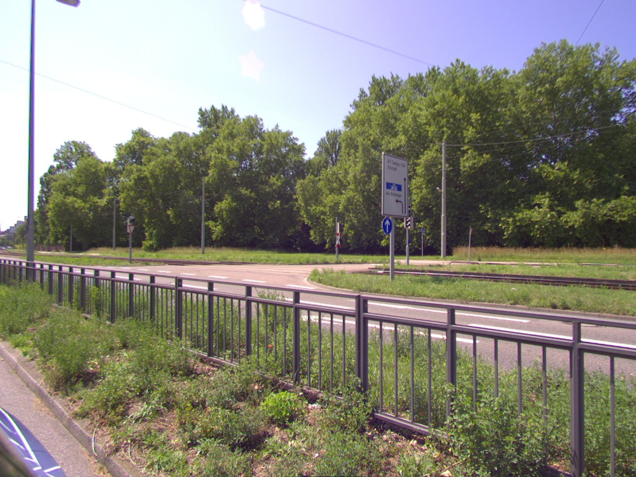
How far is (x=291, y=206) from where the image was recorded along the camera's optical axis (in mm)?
63132

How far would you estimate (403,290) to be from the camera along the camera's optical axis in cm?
1236

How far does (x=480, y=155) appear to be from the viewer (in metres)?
41.6

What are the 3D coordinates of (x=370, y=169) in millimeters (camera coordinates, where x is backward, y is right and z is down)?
(-47587, 6347, -8073)

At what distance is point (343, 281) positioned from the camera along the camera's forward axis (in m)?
14.9

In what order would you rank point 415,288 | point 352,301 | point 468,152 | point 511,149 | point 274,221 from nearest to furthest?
point 352,301 → point 415,288 → point 468,152 → point 511,149 → point 274,221

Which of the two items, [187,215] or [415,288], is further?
[187,215]

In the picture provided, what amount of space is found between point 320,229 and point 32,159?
43.2 m

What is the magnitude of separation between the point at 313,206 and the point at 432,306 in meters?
47.0

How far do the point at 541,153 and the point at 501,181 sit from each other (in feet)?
16.1

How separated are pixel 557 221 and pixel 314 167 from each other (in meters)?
46.3

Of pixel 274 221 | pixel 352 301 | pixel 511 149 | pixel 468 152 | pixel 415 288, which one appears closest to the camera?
pixel 352 301

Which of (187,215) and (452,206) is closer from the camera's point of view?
(452,206)

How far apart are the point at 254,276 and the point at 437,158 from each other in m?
28.5

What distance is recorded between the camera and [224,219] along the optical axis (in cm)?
6370

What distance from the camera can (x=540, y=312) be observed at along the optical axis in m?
9.34

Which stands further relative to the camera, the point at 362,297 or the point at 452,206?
the point at 452,206

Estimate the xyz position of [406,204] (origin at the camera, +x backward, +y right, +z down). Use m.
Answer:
(-14.32, 3.23, -1.19)

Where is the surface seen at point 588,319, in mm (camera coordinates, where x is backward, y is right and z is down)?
(-8385, 5881, 1705)

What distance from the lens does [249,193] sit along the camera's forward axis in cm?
6482

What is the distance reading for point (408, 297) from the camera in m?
12.0

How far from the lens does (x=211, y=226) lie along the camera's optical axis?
210ft

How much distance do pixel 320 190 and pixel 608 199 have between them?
3242 cm
